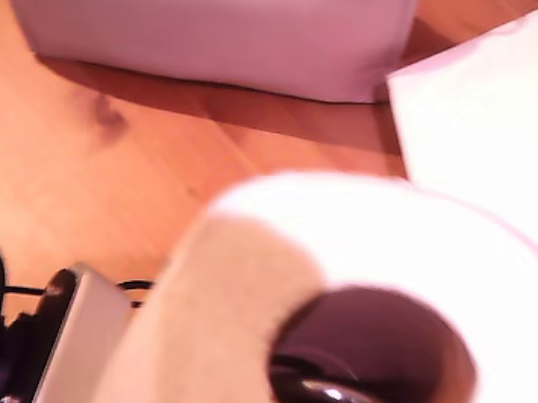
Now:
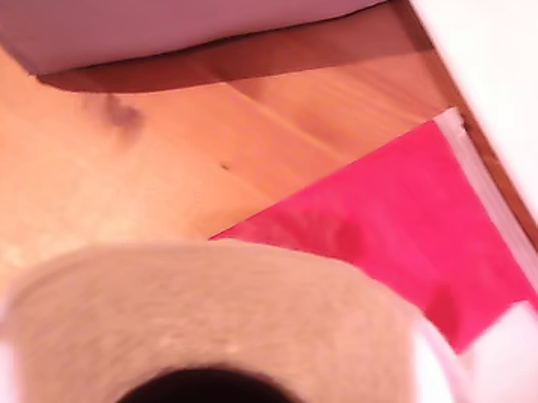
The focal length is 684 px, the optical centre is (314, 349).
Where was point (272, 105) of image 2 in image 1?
[248, 153]
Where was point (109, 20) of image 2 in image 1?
[127, 32]
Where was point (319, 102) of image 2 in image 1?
[291, 166]
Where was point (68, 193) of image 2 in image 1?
[33, 168]
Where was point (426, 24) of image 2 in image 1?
[402, 135]
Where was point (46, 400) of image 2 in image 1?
moved
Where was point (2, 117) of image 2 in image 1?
out of view
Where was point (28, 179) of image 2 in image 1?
out of view
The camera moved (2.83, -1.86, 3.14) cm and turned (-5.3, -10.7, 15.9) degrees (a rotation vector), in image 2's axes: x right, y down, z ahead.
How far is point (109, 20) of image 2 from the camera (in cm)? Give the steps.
In image 1: (127, 32)
Lens distortion: small
With the camera's turn undone = (127, 32) rotated by (5.3, 10.7, -15.9) degrees = (165, 16)
Parallax in x = 165 - 109 = 56 px
Pixels from centre = 165 - 314 = -149 px
Depth = (focal length × move right - pixels from centre × move ahead) / parallax = (684 × 2.83 - (-149) × 3.14) / 56 = (1935.72 - (-467.86)) / 56 = 2403.58 / 56 = 42.9 cm
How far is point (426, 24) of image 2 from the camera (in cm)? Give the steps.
In image 1: (402, 135)
Lens distortion: small
With the camera's turn undone = (402, 135) rotated by (5.3, 10.7, -15.9) degrees = (464, 19)
Parallax in x = 464 - 426 = 38 px
Pixels from centre = 464 - 314 = 150 px
Depth = (focal length × move right - pixels from centre × move ahead) / parallax = (684 × 2.83 - 150 × 3.14) / 38 = (1935.72 - 471) / 38 = 1464.72 / 38 = 38.5 cm
